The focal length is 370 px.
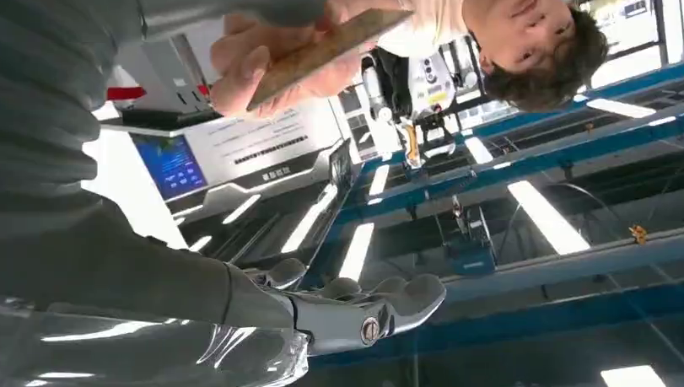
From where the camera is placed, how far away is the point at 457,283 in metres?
2.446

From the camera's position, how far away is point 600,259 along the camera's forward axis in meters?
2.212

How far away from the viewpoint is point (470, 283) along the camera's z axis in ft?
7.976

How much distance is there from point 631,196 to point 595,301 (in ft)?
5.134

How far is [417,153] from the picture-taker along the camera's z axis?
2227 mm

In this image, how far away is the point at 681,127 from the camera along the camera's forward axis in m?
3.640

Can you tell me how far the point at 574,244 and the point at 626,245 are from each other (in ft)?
1.022

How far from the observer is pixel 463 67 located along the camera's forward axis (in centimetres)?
220.4

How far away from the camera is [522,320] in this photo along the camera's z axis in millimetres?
2238

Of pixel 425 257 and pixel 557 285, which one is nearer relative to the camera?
pixel 557 285

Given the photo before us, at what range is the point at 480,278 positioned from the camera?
7.898ft

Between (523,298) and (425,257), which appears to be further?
(425,257)

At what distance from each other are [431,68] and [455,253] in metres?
1.154

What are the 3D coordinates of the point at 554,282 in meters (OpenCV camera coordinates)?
(1.391, 0.586, 2.360)

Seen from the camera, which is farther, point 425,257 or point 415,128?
point 425,257

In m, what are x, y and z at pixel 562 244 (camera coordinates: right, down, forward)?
(1.534, 0.352, 2.503)

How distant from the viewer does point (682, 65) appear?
14.277 ft

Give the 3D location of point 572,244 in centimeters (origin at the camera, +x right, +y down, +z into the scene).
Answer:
(156.4, 35.0, 244.8)

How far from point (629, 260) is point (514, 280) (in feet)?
2.189

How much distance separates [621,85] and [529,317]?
3992mm

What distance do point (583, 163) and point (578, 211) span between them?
94.6cm
